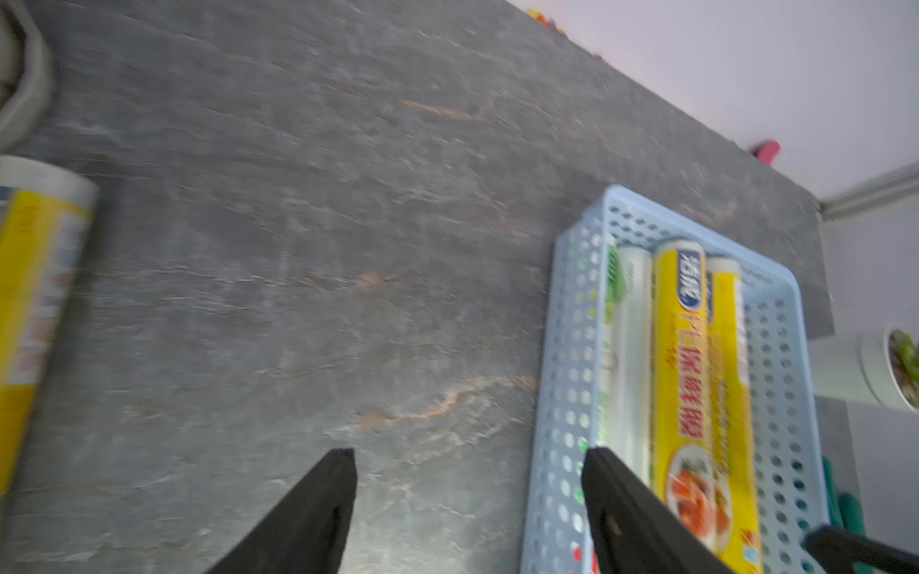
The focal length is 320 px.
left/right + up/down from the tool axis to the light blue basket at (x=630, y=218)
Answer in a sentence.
You'd go 0.151 m right and 0.006 m up.
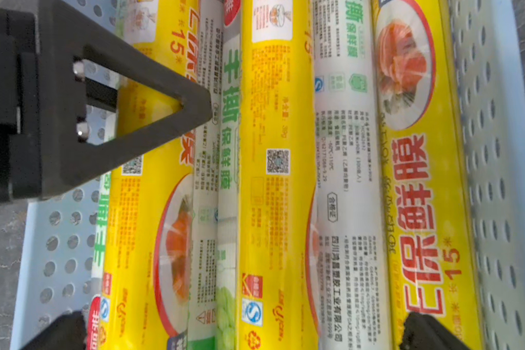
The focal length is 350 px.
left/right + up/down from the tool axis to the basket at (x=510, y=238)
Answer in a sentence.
You'd go 0.101 m right and 0.000 m up.
